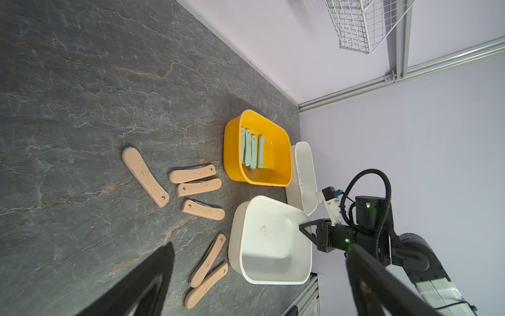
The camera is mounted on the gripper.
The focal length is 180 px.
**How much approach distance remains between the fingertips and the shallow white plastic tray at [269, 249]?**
roughly 10.0 inches

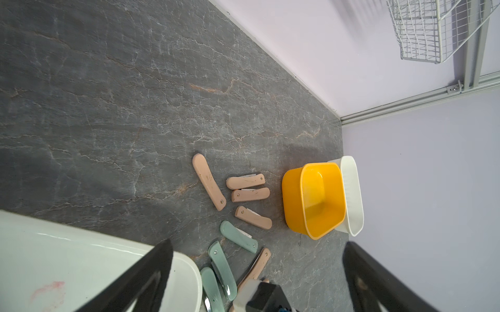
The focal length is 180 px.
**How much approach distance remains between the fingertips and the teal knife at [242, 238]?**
roughly 6.4 inches

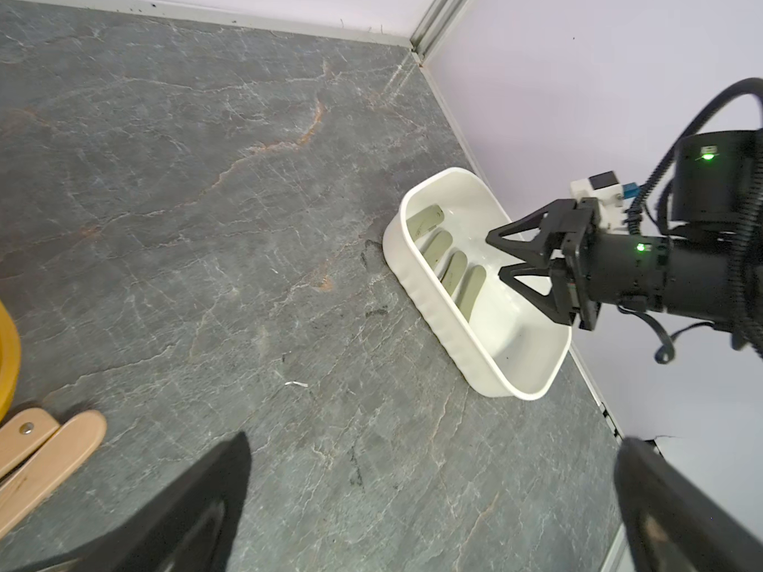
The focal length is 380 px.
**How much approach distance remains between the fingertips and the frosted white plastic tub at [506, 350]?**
roughly 12.0 inches

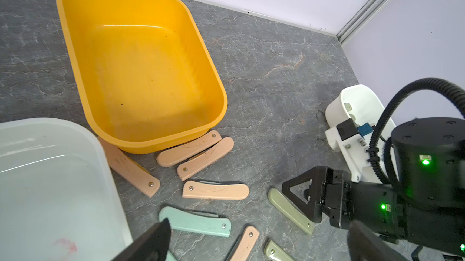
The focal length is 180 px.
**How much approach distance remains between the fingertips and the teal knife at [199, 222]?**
roughly 4.1 inches

